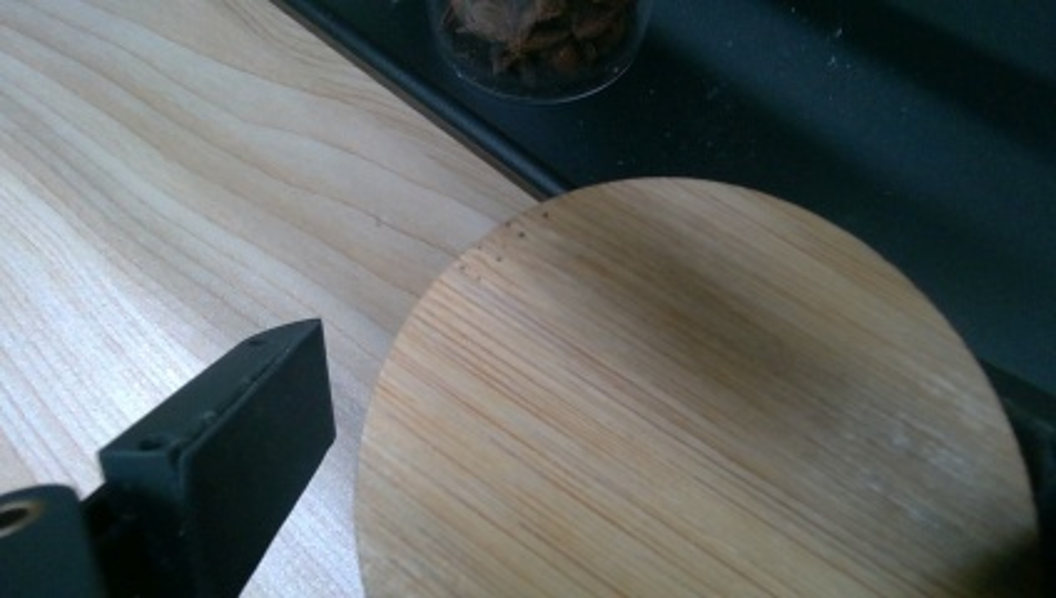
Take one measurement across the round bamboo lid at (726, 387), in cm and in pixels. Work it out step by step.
Real span: about 6.5 cm
Edges: (377, 387), (992, 387)
Apparent span = 992 - 377 = 615 px
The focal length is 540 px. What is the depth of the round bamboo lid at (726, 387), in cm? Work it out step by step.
Distance from the camera = focal length * real span / apparent span = 540 * 6.5 / 615 = 5.7 cm
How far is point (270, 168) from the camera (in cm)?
16.4
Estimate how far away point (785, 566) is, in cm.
5.1
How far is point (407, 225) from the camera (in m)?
0.158
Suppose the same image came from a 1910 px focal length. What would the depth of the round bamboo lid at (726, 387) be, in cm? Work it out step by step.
Distance from the camera = focal length * real span / apparent span = 1910 * 6.5 / 615 = 20.2 cm
